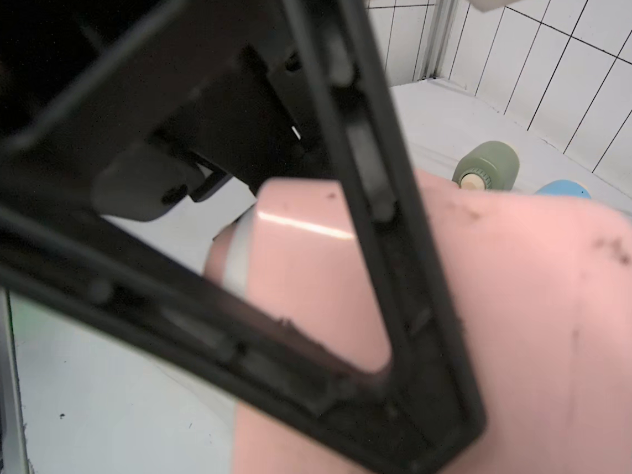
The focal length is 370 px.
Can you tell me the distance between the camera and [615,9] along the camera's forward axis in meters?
0.474

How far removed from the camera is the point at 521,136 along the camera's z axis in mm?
593

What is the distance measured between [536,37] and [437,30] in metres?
0.212

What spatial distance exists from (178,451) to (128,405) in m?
0.049

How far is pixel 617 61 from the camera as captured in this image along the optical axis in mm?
484

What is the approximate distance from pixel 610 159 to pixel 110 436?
681mm

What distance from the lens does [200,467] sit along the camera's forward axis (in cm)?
24.5

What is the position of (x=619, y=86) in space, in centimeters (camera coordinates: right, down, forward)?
(43.8, -20.4, 48.7)

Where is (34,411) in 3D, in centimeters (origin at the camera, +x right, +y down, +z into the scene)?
(-18.2, 10.9, 27.1)

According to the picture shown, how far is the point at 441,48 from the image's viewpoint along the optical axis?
2.493 feet

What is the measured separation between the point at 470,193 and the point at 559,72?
0.670m

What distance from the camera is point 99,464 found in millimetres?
247

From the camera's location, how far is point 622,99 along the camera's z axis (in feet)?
1.597

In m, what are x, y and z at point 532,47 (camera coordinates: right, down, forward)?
(0.362, -0.295, 0.590)

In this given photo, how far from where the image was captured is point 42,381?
285 mm

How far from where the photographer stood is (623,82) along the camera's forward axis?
0.481 m
